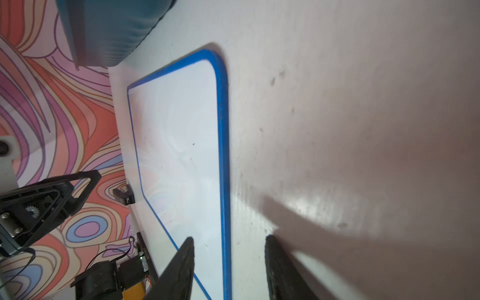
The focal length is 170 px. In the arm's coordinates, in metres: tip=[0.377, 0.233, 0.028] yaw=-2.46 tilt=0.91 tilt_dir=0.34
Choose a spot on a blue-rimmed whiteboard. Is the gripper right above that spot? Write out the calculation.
Blue-rimmed whiteboard: pixel (177, 99)
Where the gripper would land: (258, 230)
Gap right in the picture ~ -0.092 m
Gap up in the picture ~ 0.080 m
Picture right, in the arm's axes = (cos(yaw), sin(yaw)) = (cos(-2.46), sin(-2.46)) = (-0.777, -0.630)
Picture up, in the arm's axes = (-sin(yaw), cos(yaw)) = (0.630, -0.777)
Move = gap right * picture right + gap up * picture up = -0.092 * (-0.777, -0.630) + 0.080 * (0.630, -0.777) = (0.122, -0.004) m
New position = tip + move = (0.377, 0.233) + (0.122, -0.004) = (0.499, 0.229) m
Distance to move = sqrt(0.122**2 + (-0.004)**2) = 0.122 m
Lined up (within 0.02 m)? 0.122 >= 0.02, so no
